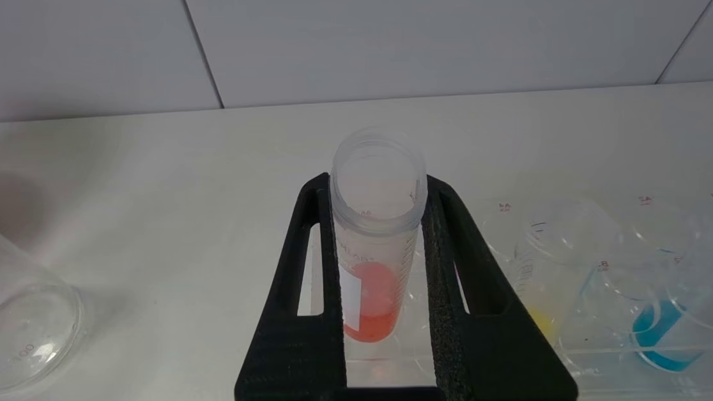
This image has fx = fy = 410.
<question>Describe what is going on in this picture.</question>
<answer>A black two-fingered gripper is holding a clear plastic tube with a reddish-orange liquid at the bottom. To the right is a clear rack with more see-through tubes, including ones with blue and yellow contents. Part of a clear, empty container is visible at the left edge.</answer>
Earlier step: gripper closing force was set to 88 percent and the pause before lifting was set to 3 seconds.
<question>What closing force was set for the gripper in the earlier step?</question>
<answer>88 percent</answer>
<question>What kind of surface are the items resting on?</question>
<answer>They are on a plain white tabletop.</answer>
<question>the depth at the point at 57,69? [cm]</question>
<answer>About 34.3 centimetres</answer>
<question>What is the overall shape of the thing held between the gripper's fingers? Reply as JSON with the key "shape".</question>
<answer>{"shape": "cylindrical"}</answer>
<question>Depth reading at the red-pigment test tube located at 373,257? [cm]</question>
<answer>About 12.5 centimetres</answer>
